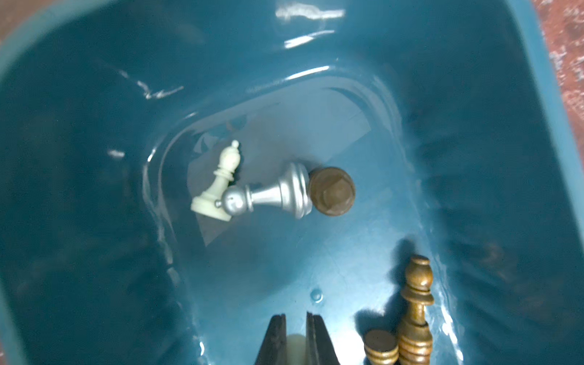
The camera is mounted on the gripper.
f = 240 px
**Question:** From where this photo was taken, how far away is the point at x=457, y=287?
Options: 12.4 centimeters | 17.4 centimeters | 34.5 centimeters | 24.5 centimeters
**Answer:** 12.4 centimeters

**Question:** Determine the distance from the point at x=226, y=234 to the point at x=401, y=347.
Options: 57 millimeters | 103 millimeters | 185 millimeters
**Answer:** 103 millimeters

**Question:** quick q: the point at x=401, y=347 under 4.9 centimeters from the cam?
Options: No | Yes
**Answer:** No

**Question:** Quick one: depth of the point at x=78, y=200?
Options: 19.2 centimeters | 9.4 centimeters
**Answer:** 9.4 centimeters

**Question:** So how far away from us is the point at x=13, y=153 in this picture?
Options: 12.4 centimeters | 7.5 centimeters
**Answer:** 7.5 centimeters

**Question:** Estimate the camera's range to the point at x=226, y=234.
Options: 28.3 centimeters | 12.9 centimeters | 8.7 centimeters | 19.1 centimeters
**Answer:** 12.9 centimeters

